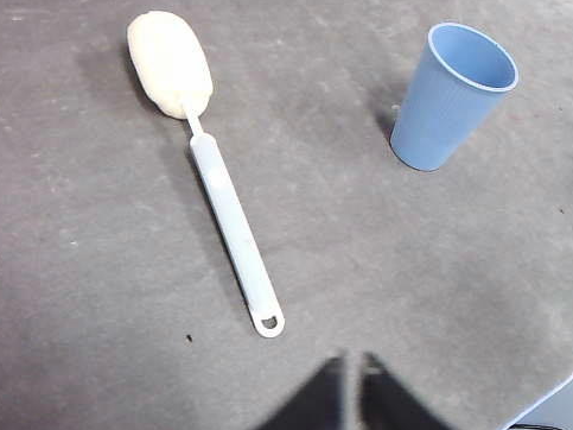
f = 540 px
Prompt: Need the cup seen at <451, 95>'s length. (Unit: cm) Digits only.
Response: 13

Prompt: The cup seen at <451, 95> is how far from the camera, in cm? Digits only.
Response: 43

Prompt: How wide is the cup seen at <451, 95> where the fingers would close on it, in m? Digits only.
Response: 0.07

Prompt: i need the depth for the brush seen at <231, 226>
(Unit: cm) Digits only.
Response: 38

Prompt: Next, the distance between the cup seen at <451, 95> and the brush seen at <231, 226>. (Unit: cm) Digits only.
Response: 20

